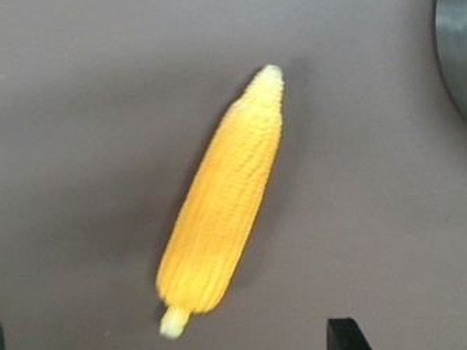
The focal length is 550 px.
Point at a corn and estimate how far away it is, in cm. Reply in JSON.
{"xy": [222, 203], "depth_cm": 36.3}
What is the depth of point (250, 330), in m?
0.422
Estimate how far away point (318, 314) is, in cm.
41.7
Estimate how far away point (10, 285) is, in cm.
42.3
